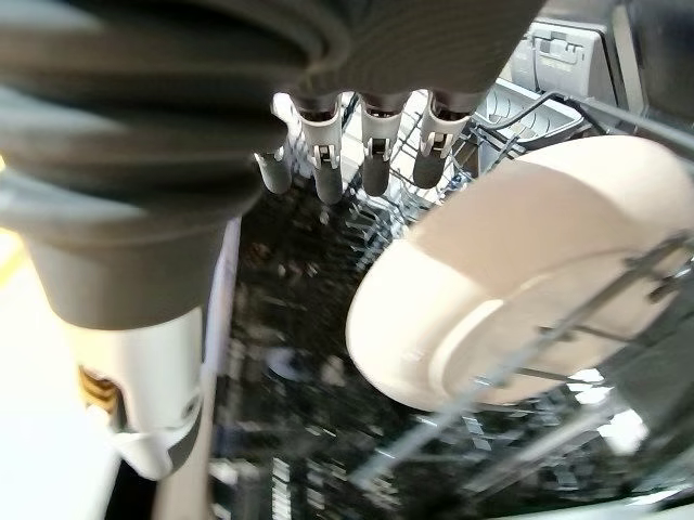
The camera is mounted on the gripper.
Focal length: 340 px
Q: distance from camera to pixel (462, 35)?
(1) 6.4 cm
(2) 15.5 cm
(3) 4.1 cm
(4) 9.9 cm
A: 1
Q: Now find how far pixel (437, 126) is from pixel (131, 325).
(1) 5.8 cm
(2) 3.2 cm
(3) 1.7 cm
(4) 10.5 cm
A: 4
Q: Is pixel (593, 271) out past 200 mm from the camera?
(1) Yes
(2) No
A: 2
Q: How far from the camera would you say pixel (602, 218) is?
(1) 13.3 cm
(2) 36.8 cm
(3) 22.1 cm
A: 1
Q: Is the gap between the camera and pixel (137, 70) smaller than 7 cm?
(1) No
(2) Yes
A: 2
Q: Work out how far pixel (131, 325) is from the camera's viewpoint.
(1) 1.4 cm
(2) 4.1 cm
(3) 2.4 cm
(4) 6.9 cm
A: 4
